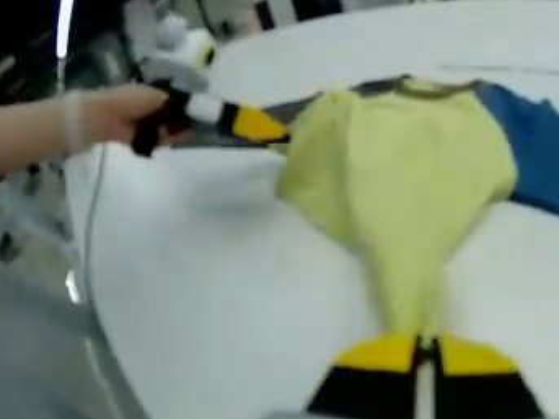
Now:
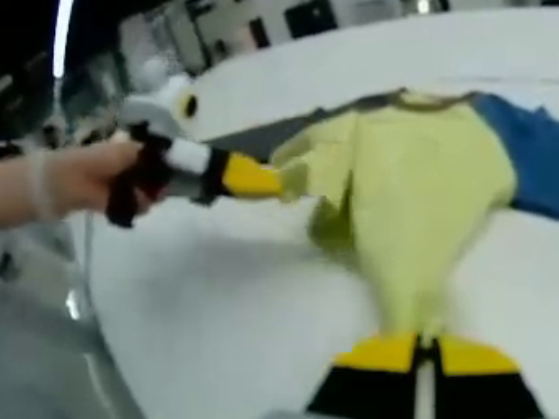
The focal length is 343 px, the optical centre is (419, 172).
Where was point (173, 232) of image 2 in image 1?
[172, 214]
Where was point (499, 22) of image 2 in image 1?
[506, 11]
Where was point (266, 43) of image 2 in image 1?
[271, 25]
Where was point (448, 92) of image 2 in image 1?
[452, 80]
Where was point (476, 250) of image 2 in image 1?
[475, 242]
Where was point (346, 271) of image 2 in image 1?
[346, 261]
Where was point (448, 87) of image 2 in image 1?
[451, 75]
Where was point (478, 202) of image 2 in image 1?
[478, 194]
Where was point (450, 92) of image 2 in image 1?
[453, 80]
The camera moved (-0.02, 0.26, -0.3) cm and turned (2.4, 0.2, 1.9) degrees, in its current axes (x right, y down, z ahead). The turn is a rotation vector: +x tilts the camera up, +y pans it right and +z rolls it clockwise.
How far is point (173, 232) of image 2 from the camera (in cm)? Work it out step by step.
In image 1: (172, 214)
Lens distortion: too large to triangulate
Depth by eye ~ 34.4 cm
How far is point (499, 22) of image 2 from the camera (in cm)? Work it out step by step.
In image 1: (506, 11)
Lens distortion: too large to triangulate
Depth by eye ~ 84.1 cm
